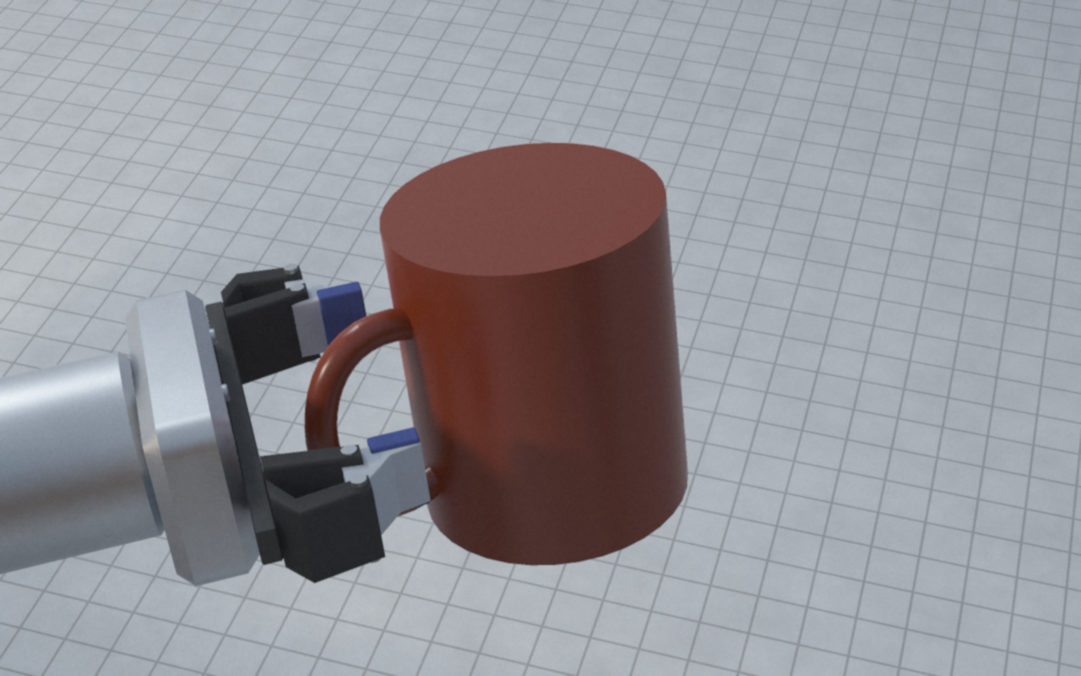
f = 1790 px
Question: Tell me the distance from the viewpoint to the mug located at (530, 350).
Answer: Approximately 504mm.

Question: I need the actual distance from the spot at pixel (574, 455) to the mug located at (530, 350), not the on-screen one.
Answer: Approximately 39mm.

Question: Is the distance from the camera to the spot at pixel (873, 202) smaller than the distance from the camera to the spot at pixel (574, 455)? (Y/N)
Answer: N.

Question: what is distance of the spot at pixel (280, 305) to the camera
Answer: Approximately 574mm.

Question: what is distance of the spot at pixel (360, 586) to the camera
Answer: Approximately 1803mm.

Question: closer to camera: the spot at pixel (374, 62) or the spot at pixel (251, 519)?
Answer: The spot at pixel (251, 519).

Question: How far does the camera sit from the spot at pixel (436, 154)?
Answer: Approximately 2358mm.

Question: How far do you reckon the spot at pixel (374, 62) is from the spot at pixel (436, 154)?
Answer: Approximately 240mm.

